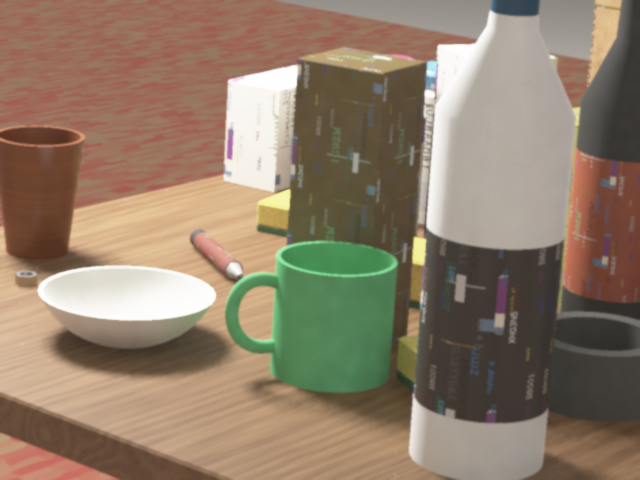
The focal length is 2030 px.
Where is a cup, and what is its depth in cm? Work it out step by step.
Position in the image: (39, 189)
Edges: (42, 126), (42, 259)
Span in the image = 259 - 126 = 133 px
Real span ≈ 11.8 cm
Distance = focal length * real span / span in the image = 2030 * 11.8 / 133 = 180.1 cm
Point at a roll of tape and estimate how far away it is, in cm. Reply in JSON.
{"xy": [596, 372], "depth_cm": 140.9}
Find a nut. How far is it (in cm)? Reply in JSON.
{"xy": [26, 278], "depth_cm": 163.3}
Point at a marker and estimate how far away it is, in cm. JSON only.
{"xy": [216, 254], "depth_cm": 170.8}
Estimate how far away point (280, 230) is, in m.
1.823
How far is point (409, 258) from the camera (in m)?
1.551
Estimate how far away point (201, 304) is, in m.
1.542
